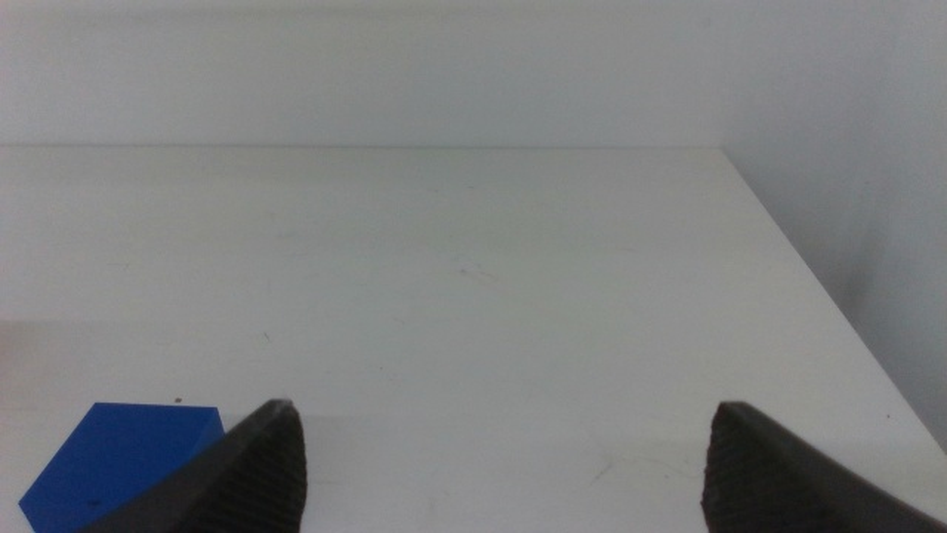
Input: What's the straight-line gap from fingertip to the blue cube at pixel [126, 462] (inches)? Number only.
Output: 7.1
